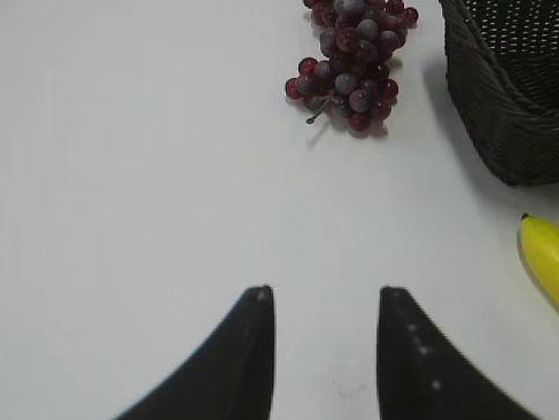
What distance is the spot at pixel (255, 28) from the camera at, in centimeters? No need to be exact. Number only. 51
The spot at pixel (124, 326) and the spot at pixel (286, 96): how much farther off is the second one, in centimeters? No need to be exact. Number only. 12
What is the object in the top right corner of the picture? It is a dark woven basket.
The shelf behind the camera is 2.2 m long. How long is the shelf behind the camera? 2.2 m
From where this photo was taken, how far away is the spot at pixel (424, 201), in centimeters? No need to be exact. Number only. 40
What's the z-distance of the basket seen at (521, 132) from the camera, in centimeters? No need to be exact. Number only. 35
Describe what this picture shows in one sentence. A dark gripper reaches over a white surface with a bunch of dark red grapes, a dark woven basket and a yellow object partly in view.
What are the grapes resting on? A white surface.
